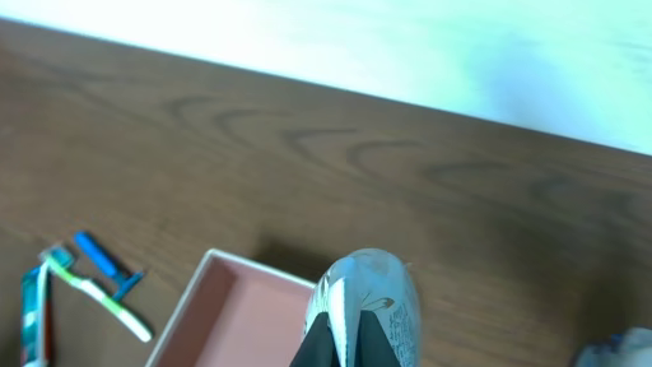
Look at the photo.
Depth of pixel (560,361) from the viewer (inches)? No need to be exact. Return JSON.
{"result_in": 16}
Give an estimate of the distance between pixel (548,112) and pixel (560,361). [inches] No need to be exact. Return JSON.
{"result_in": 12}
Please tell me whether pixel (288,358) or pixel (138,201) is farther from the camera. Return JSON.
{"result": "pixel (138,201)"}
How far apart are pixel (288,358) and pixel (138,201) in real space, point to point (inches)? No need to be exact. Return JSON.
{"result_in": 12}
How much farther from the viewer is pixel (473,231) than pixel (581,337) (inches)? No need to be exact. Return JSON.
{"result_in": 3}
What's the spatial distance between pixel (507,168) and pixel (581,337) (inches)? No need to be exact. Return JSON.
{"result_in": 8}
